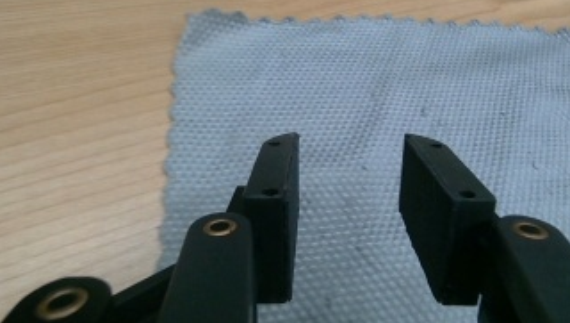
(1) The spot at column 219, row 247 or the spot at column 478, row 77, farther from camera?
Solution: the spot at column 478, row 77
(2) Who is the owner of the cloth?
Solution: The owner of the cloth cannot be determined from this photo.
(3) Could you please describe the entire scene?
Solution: A light blue-grey cloth with a textured weave and a wavy edge is spread over a pale surface with wood grain. Two black gripper fingers extend into view from the bottom, with an open gap between them. Brass-coloured rings are visible on the gripper's black parts.
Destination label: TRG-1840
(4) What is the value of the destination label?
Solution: The destination label is TRG-1840.
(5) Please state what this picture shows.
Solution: The picture shows a light blue-grey textured cloth with a scalloped edge lying on a light wooden surface, with black gripper fingers in the foreground.
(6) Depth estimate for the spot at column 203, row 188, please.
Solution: roughly 14.2 centimeters
